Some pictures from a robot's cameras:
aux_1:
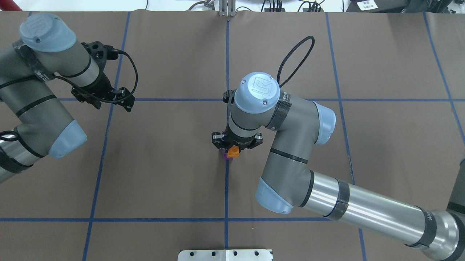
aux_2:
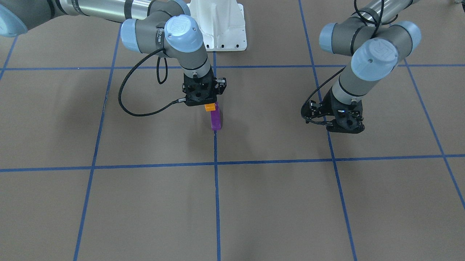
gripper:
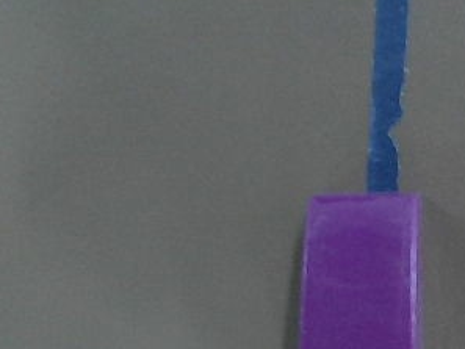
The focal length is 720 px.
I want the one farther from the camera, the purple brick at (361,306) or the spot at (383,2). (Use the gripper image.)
spot at (383,2)
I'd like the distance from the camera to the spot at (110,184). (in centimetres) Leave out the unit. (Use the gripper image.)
24.2
